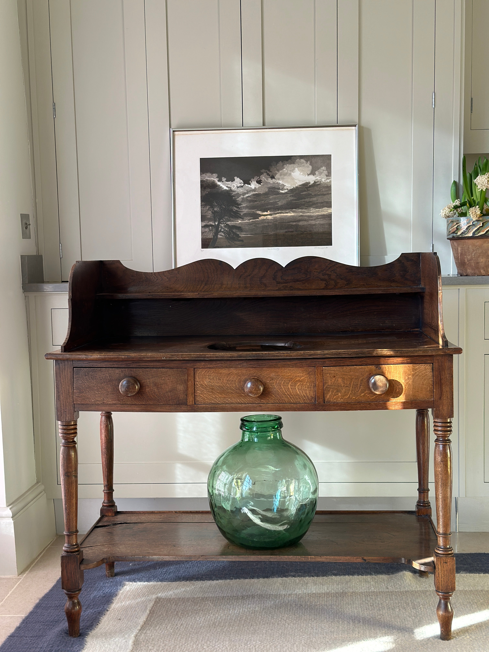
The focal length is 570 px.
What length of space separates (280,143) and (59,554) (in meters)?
2.02

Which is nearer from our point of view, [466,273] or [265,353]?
[265,353]

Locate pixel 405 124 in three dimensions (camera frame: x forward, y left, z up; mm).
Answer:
(2518, -717, 897)

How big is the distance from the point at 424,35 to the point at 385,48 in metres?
0.17

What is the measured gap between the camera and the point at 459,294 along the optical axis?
2395 millimetres

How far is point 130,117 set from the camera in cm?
257

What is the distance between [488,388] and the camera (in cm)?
244

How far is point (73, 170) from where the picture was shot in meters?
2.61

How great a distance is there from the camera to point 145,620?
1.88 meters

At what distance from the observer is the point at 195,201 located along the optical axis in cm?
256

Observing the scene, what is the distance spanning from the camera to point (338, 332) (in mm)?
2203

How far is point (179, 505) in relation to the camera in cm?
260

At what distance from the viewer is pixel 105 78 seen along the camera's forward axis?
8.39 ft

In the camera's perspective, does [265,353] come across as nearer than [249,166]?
Yes

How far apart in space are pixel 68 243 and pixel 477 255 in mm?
1811

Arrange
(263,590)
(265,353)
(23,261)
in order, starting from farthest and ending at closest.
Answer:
(23,261)
(263,590)
(265,353)

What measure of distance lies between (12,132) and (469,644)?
8.32 feet

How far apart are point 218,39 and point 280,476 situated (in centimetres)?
190

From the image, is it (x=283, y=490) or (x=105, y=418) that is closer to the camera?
(x=283, y=490)

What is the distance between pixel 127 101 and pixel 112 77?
12 cm

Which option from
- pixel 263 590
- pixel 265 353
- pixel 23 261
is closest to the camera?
pixel 265 353

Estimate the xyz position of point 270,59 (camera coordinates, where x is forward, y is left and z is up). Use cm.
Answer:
(252, -12, 118)

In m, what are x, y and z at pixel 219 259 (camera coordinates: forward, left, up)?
(2.36, 0.11, 0.28)
